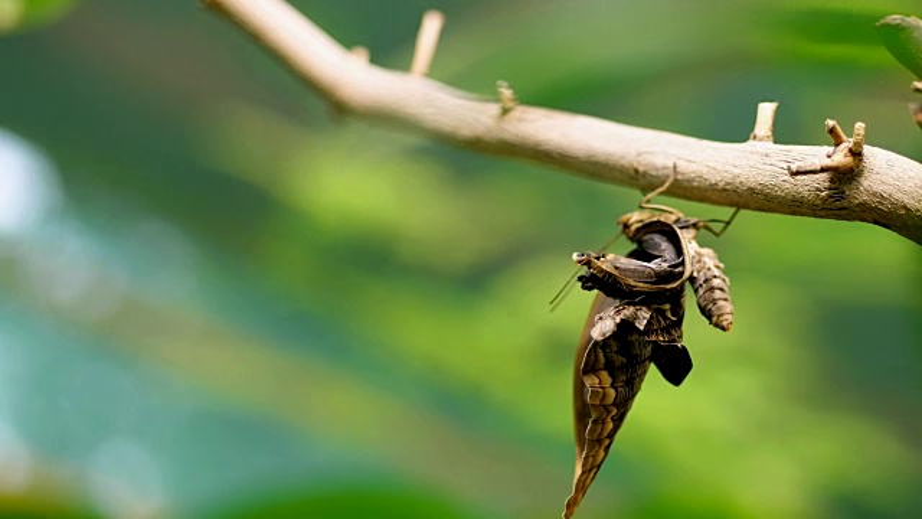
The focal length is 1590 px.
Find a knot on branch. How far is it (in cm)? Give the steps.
Location: (837, 154)
Opposite edges: (791, 175), (863, 134)
Apparent size = sqrt((863 - 791)^2 + (175 - 134)^2) = 83 px
True size: about 1.6 cm
Depth = focal length * true size / apparent size = 1590 * 1.6 / 83 = 30.7 cm
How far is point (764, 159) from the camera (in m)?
0.323
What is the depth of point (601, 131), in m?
0.376
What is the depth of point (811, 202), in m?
0.315
